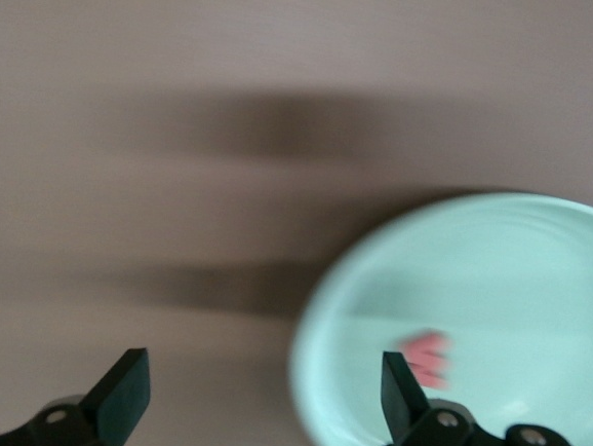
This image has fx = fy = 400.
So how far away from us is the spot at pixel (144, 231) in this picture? 0.220 m
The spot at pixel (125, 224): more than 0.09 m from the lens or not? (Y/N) Y
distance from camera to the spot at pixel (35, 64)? 0.194 m
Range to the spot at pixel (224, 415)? 0.258 m
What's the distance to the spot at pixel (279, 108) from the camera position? 0.197 m
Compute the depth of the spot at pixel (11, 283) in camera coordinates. 0.234 m
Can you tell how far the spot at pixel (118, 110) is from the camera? 0.199 m
